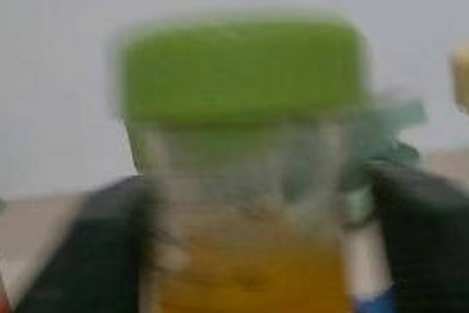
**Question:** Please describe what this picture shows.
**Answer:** A blurry close-up shows a clear container with a green lid and amber-coloured contents between two dark gripper fingers, with a pale wall and other indistinct objects behind it.

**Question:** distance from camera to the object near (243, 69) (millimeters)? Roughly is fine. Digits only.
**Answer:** 83

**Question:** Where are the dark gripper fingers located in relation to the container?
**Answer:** On either side of it

